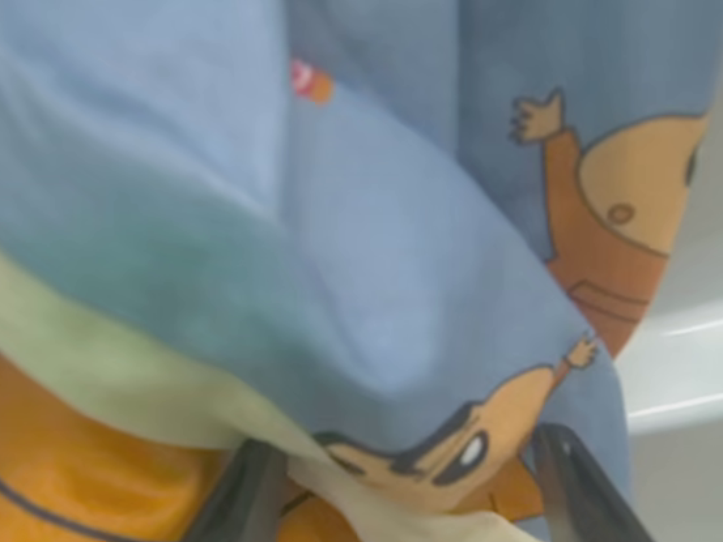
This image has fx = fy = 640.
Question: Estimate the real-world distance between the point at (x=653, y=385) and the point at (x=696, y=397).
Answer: 0.8 centimeters

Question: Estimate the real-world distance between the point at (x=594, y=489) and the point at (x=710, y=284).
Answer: 4.7 centimeters

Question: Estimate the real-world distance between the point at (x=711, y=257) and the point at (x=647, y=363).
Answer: 2.6 centimeters

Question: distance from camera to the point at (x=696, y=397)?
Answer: I'd say 11.5 centimeters.

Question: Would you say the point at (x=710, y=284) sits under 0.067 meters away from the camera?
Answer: no

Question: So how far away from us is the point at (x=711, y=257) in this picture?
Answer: 10.2 centimeters, roughly.

